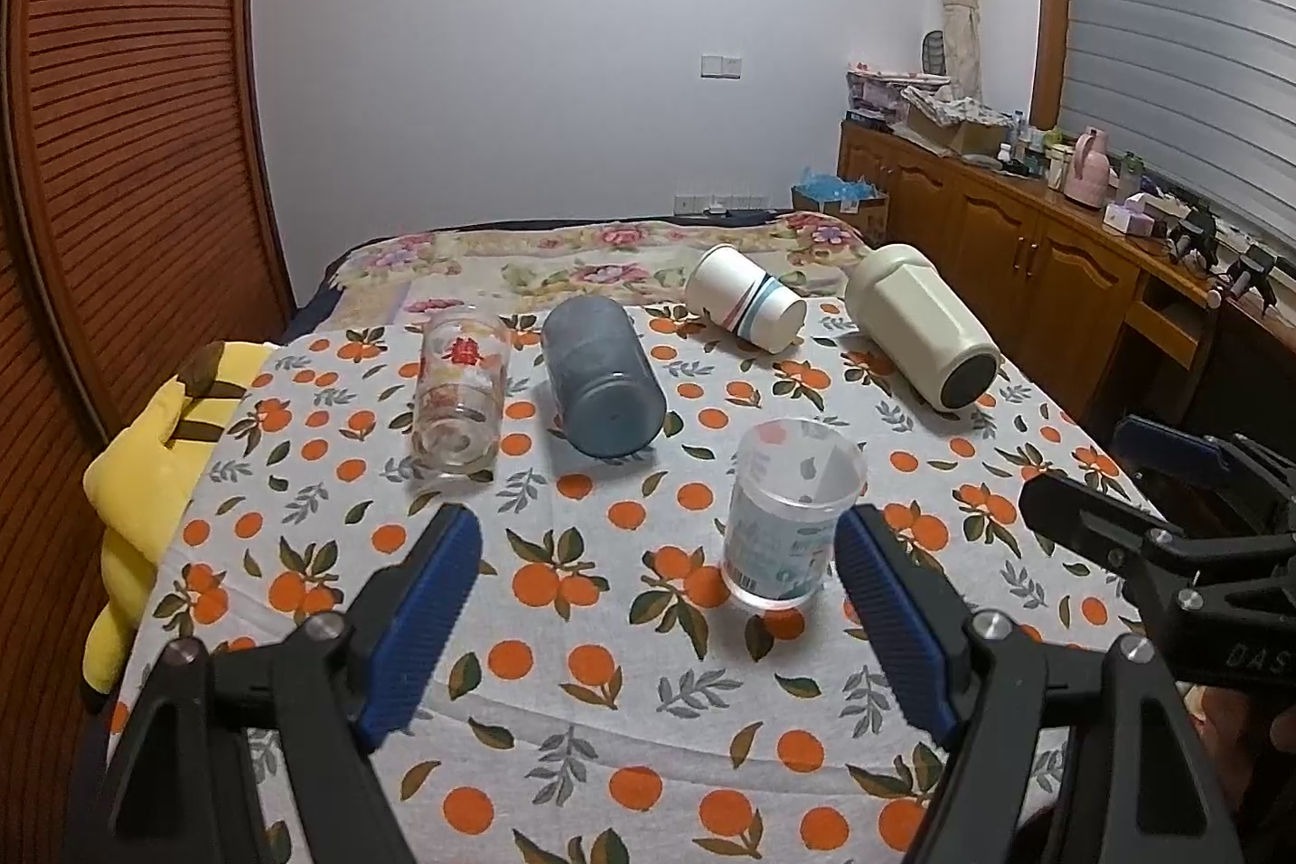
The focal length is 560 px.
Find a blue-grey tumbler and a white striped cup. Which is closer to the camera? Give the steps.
Blue-grey tumbler: pixel (600, 380), depth ≈ 31.7 cm
White striped cup: pixel (743, 298), depth ≈ 43.8 cm
Comparison: 31.7 < 43.8
Closer to the camera: blue-grey tumbler
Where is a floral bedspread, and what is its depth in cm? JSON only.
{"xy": [576, 258], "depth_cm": 130.3}
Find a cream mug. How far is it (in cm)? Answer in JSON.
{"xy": [924, 325], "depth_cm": 38.7}
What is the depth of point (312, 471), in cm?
30.7
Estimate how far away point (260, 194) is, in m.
0.98
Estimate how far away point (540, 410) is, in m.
0.38
